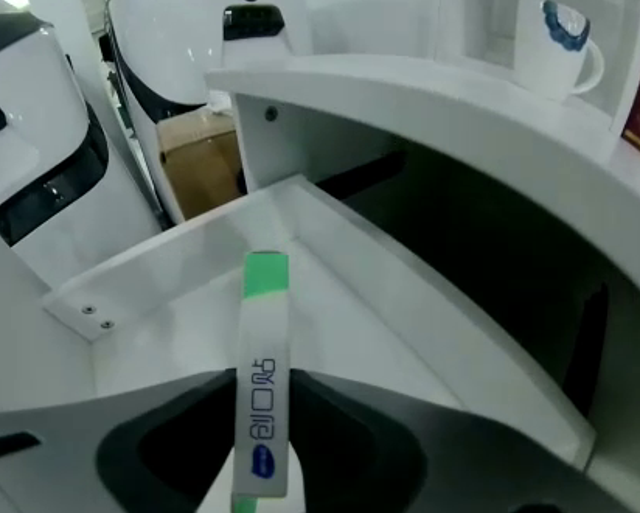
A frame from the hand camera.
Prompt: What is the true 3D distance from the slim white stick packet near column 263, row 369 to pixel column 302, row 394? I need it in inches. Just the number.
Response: 0.8

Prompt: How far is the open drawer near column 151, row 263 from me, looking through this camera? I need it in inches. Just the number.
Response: 7.3

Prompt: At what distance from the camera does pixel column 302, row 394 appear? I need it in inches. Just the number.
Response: 3.6

